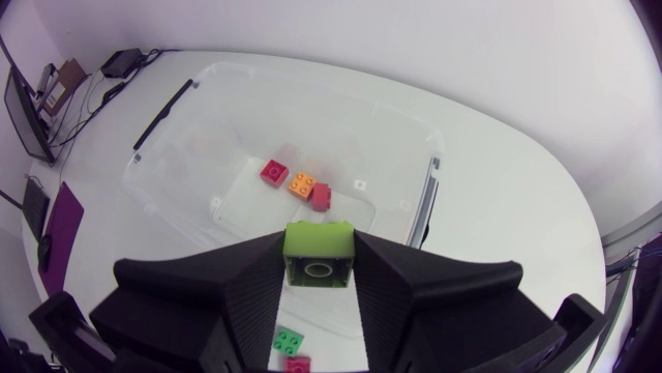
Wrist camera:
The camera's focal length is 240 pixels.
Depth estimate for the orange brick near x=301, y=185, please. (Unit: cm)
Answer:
34.1cm
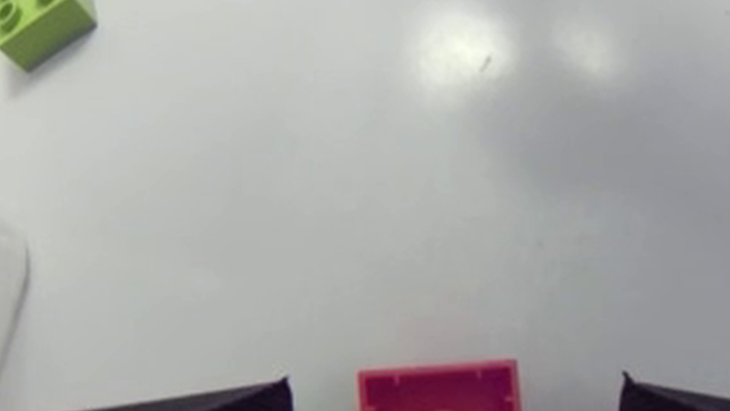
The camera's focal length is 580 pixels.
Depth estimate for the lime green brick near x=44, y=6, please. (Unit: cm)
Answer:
15.9cm
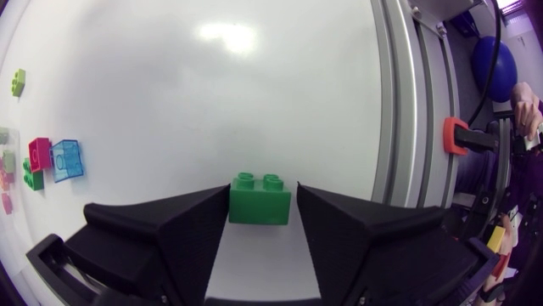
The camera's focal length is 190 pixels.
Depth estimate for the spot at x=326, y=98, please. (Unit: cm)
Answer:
13.1cm
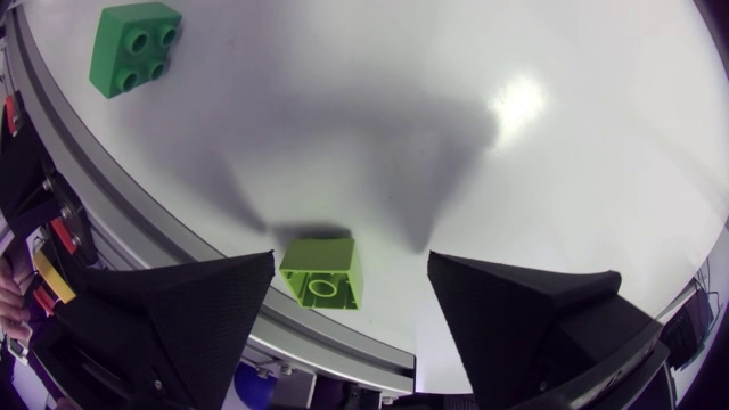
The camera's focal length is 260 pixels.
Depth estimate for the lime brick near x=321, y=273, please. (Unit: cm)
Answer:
11.1cm
